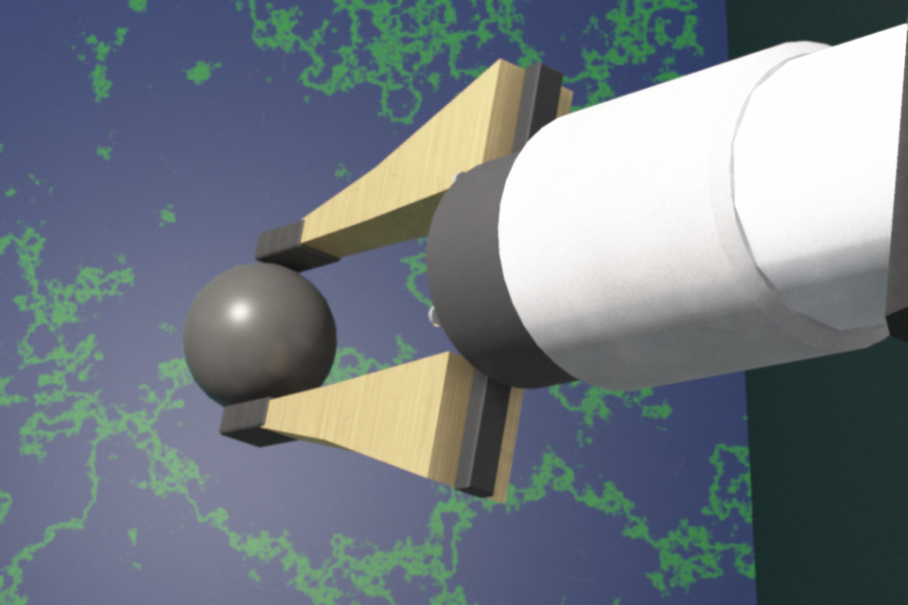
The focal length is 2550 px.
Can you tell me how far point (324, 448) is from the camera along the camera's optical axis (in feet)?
5.893

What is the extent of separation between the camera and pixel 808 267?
1.653 feet

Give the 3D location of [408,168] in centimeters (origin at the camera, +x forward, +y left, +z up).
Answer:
(65.4, 1.2, 3.4)

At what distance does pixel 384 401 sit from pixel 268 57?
125.0 cm

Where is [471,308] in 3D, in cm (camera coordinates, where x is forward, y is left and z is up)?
(58.6, -0.4, -0.1)

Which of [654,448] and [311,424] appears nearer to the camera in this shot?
[311,424]

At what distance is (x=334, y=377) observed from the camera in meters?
1.806

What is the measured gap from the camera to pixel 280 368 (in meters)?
0.690

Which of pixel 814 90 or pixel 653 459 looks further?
pixel 653 459

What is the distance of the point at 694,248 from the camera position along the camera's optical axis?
0.517m

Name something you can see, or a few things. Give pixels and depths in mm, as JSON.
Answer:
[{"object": "ball", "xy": [259, 335], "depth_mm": 688}]

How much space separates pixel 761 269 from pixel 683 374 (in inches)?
2.05

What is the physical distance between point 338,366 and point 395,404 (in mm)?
1188

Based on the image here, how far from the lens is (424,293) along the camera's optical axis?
71.59 inches

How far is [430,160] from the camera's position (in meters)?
0.645

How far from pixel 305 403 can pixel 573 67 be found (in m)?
1.211

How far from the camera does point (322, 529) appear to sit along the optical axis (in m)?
1.785

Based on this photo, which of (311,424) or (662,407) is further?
(662,407)
